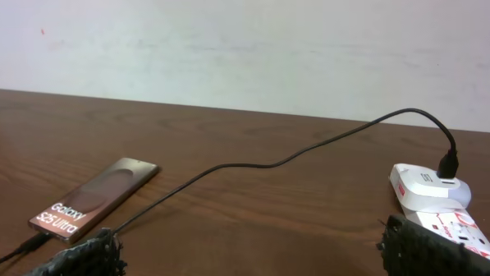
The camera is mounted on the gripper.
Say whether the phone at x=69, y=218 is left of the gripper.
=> yes
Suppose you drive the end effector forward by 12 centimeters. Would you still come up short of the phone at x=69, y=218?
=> yes
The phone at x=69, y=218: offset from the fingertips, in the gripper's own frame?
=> 21.1 centimeters left, 14.2 centimeters down, 18.4 centimeters forward
